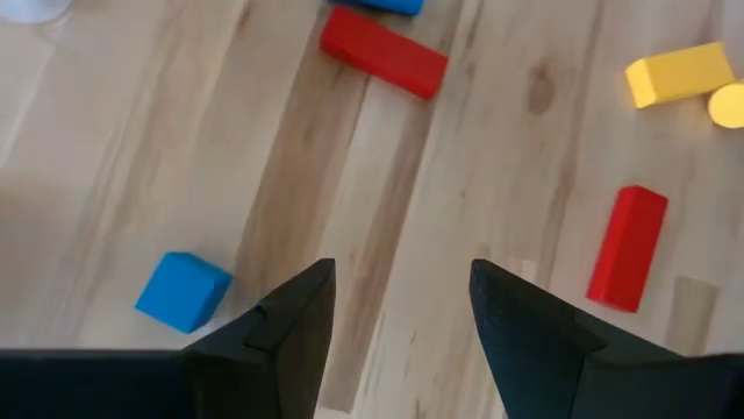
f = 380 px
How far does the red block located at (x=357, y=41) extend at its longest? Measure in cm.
7.7 centimetres
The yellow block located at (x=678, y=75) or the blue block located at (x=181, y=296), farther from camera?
the yellow block
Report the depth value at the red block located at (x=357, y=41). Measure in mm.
223 millimetres
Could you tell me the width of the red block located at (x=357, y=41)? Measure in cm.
2.6 centimetres
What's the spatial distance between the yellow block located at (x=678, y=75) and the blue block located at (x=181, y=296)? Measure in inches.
12.9 inches
